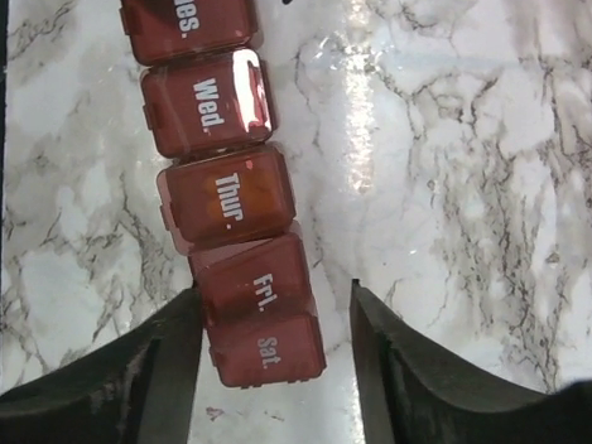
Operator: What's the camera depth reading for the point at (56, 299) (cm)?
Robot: 24.4 cm.
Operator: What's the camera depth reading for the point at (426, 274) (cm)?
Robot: 24.3 cm.
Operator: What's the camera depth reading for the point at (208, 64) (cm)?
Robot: 15.1 cm.
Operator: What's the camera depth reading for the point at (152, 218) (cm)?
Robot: 24.6 cm.
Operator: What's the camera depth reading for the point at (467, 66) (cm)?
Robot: 24.7 cm.
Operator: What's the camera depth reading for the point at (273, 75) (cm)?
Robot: 24.8 cm.
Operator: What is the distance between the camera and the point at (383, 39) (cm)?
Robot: 24.8 cm.
